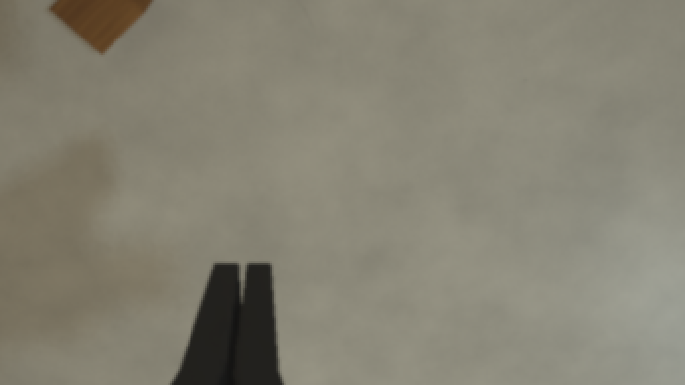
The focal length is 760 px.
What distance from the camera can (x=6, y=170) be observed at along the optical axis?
1.032 ft

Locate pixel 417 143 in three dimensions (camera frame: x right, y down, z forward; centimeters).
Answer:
(3.1, -2.1, 31.5)

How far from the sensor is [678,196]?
0.33 meters

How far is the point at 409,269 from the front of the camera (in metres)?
0.35

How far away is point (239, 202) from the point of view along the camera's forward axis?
1.071 ft

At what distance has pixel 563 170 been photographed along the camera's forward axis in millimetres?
324

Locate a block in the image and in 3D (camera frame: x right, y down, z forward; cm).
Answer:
(103, 2), at (-8.3, -6.6, 25.6)

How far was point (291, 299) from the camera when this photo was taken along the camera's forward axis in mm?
354

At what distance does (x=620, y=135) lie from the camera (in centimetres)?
31.6

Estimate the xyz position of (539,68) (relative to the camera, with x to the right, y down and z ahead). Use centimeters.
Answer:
(7.8, -4.9, 29.9)

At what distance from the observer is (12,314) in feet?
1.16
